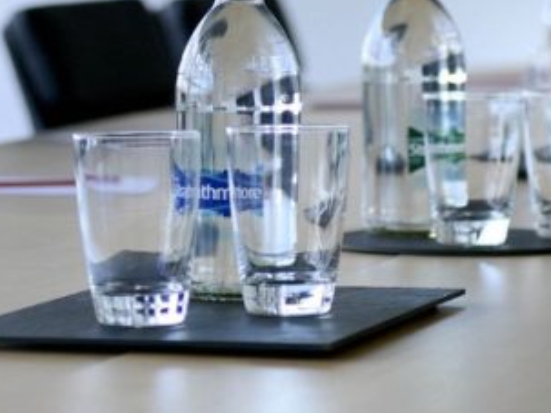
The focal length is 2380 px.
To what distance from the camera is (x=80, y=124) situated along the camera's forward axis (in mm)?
4140

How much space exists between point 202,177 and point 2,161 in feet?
5.07

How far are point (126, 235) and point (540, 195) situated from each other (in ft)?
2.57

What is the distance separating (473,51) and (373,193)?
6.15 meters

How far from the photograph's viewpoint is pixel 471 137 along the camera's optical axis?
217 cm

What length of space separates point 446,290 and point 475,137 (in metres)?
0.33

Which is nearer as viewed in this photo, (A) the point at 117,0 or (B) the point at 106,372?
(B) the point at 106,372

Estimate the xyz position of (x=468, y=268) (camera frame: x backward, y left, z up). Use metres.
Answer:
(-2.13, -0.17, -0.06)

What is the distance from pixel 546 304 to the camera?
191 cm

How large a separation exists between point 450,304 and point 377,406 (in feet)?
1.50

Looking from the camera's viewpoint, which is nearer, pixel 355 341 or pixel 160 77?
pixel 355 341

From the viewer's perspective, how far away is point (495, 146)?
218 centimetres

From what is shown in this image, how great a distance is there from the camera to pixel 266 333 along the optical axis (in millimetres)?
1654

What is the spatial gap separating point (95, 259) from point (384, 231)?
26.6 inches

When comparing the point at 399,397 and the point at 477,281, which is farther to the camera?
the point at 477,281

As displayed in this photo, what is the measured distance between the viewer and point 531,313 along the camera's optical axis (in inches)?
73.1

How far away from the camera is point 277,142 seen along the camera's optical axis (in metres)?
1.72

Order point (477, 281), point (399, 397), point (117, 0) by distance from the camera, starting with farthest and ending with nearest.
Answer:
point (117, 0) → point (477, 281) → point (399, 397)

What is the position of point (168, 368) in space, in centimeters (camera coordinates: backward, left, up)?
(-158, 7, -11)

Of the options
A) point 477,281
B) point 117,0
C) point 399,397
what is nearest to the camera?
point 399,397

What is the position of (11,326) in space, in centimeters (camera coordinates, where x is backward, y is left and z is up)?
(-169, 19, -9)

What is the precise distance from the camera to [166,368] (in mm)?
1581

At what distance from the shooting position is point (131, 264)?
1.68 m
